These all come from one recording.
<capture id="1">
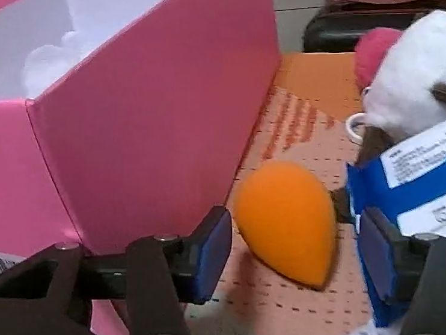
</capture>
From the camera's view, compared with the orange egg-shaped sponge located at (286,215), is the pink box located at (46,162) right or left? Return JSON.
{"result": "left"}
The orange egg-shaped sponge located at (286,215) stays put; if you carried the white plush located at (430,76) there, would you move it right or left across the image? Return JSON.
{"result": "left"}
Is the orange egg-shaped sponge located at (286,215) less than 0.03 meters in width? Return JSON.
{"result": false}
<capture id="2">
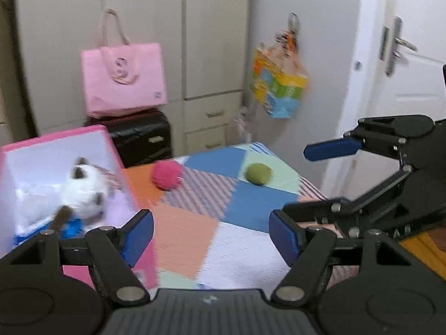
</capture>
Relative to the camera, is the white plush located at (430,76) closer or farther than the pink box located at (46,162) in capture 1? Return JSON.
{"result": "farther"}
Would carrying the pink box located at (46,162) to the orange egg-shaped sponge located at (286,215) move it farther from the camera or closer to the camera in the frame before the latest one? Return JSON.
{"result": "farther"}
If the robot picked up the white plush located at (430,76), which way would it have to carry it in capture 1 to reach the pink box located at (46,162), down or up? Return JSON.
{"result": "down"}
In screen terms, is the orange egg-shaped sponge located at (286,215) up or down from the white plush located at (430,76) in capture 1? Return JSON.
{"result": "down"}
